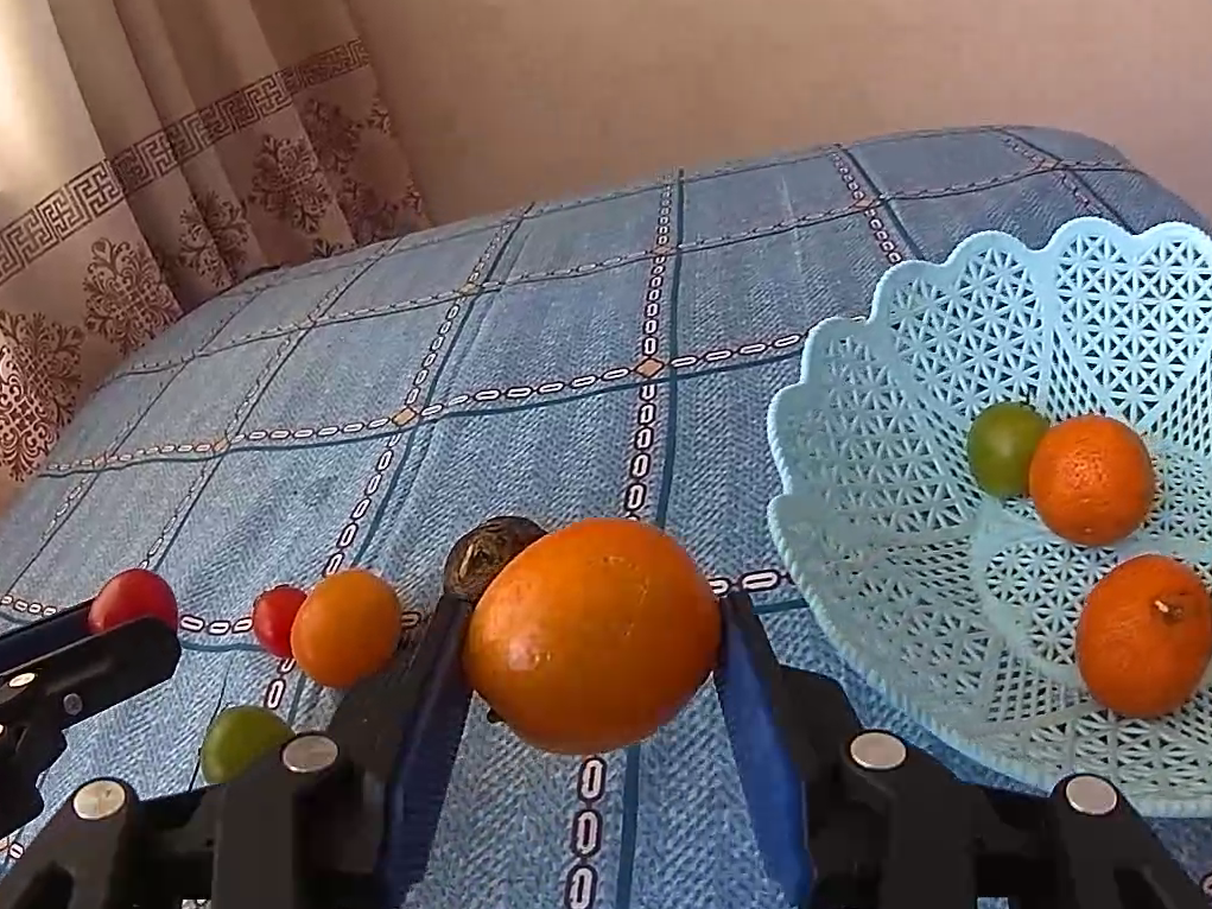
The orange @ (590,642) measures 0.04 m across.
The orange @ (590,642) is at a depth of 0.10 m.
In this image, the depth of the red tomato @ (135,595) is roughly 0.17 m.
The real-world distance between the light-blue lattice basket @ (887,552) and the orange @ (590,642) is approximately 0.12 m.
